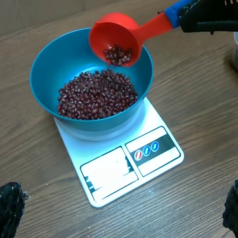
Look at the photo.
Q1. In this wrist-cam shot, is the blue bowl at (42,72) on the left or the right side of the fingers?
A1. left

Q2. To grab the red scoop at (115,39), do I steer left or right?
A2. left

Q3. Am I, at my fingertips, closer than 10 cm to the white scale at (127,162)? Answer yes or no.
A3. No.

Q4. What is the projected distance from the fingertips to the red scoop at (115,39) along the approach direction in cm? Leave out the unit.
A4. 20.1

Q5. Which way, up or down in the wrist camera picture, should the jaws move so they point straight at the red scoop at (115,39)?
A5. up

